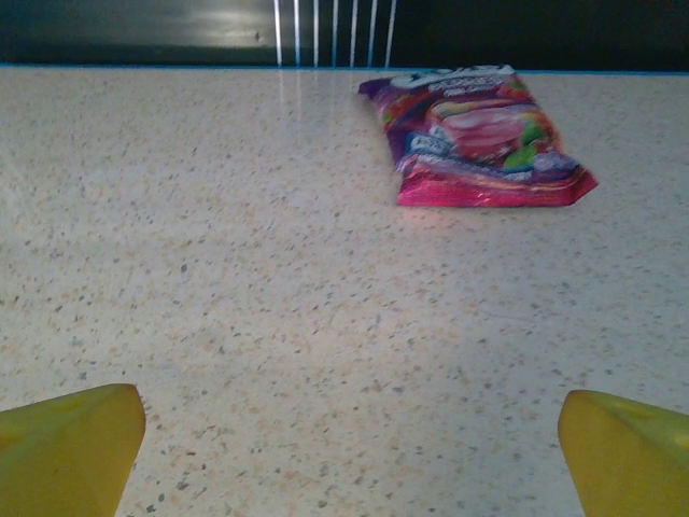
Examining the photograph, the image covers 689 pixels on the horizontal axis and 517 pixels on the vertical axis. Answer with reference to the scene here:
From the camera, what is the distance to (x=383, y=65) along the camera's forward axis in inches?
17.30

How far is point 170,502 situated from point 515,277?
0.197 meters

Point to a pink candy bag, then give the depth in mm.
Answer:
[479, 136], 277 mm

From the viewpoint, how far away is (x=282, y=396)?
183mm

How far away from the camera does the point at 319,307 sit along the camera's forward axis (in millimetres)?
216

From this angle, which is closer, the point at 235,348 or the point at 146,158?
the point at 235,348

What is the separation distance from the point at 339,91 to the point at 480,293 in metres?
0.237

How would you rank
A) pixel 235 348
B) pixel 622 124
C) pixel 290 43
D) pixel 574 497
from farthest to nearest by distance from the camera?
1. pixel 290 43
2. pixel 622 124
3. pixel 235 348
4. pixel 574 497

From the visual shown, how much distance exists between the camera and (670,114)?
0.376 m

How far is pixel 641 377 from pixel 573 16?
0.390 meters

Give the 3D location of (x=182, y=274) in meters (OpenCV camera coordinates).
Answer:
(-0.087, 0.009, 0.226)

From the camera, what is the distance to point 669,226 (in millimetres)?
272

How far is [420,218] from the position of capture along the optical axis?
0.265 m

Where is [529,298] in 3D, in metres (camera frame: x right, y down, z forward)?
(0.100, 0.022, 0.226)

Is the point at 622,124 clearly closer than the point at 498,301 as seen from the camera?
No

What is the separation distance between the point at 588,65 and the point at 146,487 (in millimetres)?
553

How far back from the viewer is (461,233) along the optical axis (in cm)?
25.8

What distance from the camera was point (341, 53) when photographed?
425 mm
